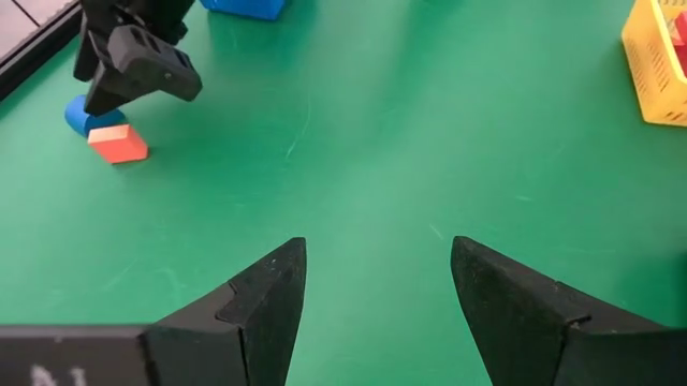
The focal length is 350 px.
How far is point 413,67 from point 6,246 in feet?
1.25

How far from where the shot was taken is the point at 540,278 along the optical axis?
7.5 cm

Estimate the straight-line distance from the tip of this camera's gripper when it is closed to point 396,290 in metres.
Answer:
0.14

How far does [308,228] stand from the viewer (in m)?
0.27

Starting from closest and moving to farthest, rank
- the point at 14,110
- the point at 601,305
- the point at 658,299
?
1. the point at 601,305
2. the point at 658,299
3. the point at 14,110

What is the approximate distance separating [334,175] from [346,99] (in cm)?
8.5

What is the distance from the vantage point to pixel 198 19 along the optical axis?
394 mm

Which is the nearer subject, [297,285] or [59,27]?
[297,285]

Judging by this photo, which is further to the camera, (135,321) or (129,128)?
(129,128)

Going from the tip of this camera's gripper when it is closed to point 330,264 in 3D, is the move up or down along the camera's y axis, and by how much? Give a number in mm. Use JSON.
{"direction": "down", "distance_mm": 31}

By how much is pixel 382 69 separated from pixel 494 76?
11.0 cm

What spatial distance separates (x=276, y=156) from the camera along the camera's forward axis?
0.30m

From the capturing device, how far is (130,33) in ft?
0.73

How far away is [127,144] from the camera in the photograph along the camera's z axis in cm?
28.2

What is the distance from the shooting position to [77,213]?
278 mm

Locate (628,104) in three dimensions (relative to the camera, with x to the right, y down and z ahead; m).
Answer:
(0.262, -0.085, 0.319)

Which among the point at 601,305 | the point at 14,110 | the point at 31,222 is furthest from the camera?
the point at 14,110

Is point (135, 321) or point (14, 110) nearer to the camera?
point (135, 321)

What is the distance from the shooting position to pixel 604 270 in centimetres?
24.6

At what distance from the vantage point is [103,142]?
27.8cm

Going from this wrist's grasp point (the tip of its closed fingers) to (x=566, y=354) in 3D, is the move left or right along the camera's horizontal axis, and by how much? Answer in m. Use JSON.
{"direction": "right", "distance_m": 0.027}

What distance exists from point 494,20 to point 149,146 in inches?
14.86

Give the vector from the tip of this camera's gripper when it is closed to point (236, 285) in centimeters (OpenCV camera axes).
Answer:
(-3.3, 0.0, -3.8)

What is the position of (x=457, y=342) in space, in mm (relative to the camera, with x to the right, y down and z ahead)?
(73, 96, 226)

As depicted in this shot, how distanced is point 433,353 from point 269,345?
181mm

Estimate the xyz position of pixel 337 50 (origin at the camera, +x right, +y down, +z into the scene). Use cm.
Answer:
(-0.9, -15.2, 36.2)

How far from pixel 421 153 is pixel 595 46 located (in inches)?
9.30
